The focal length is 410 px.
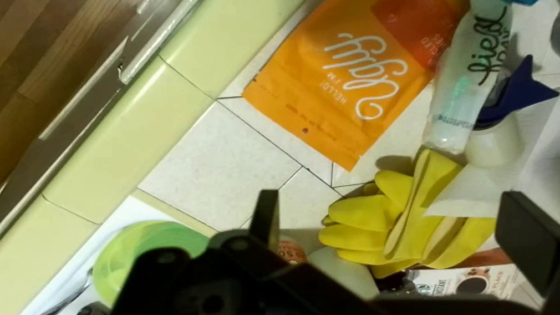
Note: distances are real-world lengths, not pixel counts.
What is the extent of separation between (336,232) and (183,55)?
0.745 feet

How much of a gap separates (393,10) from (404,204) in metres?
0.189

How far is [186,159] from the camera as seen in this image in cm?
36.8

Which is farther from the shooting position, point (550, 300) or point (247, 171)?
point (247, 171)

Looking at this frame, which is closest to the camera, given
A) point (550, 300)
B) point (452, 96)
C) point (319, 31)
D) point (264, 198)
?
point (550, 300)

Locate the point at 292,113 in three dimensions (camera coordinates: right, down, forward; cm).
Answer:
(1.1, -3.8, 35.2)

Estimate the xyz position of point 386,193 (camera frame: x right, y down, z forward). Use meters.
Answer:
(0.105, 0.035, 0.392)

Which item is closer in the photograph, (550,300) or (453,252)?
(550,300)

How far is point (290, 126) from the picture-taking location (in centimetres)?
35.8

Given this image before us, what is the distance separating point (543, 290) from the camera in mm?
124

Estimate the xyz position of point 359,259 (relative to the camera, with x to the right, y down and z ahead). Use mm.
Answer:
(83, 107, 422)

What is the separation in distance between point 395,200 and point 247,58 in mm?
197

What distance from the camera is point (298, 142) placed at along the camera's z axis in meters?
0.385

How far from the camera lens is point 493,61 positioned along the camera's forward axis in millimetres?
267

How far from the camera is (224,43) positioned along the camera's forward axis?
31.6cm

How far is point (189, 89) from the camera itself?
330mm

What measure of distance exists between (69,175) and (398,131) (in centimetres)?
29.9

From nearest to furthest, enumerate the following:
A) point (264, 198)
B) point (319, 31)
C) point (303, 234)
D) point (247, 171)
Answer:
point (264, 198), point (319, 31), point (247, 171), point (303, 234)

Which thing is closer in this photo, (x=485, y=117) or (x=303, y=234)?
(x=485, y=117)

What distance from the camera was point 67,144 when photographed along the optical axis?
37.3 cm

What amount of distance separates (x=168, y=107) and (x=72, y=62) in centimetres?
103.9

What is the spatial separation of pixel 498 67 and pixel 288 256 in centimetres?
25.1

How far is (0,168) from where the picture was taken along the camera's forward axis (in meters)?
1.317
